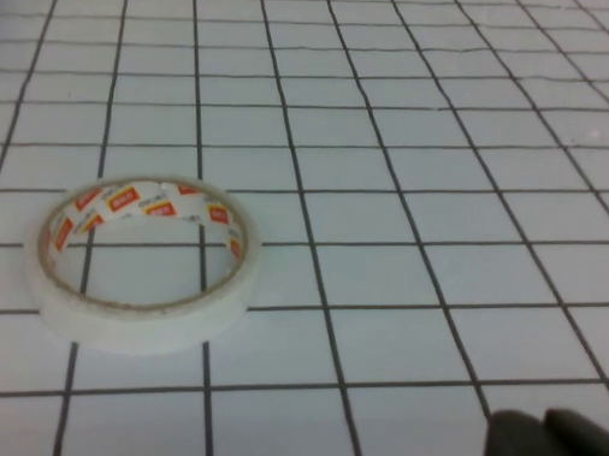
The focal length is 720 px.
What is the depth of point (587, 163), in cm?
39.3
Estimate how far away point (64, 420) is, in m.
0.249
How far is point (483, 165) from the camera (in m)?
0.385
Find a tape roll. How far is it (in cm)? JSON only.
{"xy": [107, 325], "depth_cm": 26.4}
